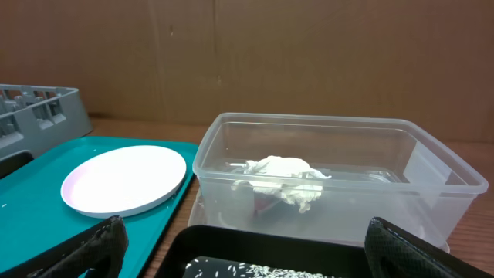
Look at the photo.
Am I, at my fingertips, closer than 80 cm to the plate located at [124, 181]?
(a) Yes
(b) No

a

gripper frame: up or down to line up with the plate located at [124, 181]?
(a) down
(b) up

a

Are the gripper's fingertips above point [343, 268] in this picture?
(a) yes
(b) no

a

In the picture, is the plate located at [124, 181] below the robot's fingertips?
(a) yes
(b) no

b

